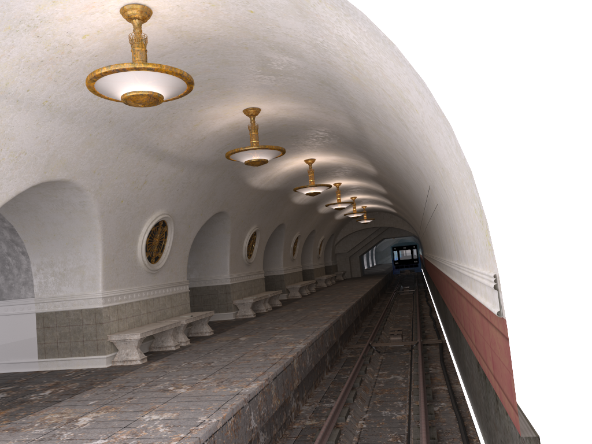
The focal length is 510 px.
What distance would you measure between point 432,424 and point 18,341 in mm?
6908

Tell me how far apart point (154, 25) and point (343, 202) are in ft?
41.3

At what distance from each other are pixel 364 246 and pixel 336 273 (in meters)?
3.50

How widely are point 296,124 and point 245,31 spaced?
4.23 meters

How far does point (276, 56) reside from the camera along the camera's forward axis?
19.6 feet

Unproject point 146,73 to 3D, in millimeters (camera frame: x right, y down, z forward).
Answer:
(-1341, -1335, 4599)

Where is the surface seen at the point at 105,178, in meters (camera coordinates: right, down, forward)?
(-2.93, -0.66, 7.89)

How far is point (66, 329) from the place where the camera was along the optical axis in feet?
28.2

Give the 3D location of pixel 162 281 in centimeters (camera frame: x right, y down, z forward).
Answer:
(-275, 122, 1053)

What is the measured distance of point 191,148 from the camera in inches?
365

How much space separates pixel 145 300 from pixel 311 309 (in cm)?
625

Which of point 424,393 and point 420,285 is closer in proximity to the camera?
point 424,393

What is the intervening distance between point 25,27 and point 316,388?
25.2ft

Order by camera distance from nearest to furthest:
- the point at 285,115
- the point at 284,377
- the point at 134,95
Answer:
the point at 134,95
the point at 284,377
the point at 285,115

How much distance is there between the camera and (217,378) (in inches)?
265

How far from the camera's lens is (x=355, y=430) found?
7.56m

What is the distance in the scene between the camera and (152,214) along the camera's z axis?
9.74 metres

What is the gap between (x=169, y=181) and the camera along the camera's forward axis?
9641 millimetres

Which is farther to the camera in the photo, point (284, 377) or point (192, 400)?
point (284, 377)

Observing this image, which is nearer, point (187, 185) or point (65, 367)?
point (65, 367)

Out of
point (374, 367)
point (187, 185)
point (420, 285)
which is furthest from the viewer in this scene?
point (420, 285)

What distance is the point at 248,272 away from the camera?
1590 cm

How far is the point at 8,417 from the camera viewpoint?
5.73 meters
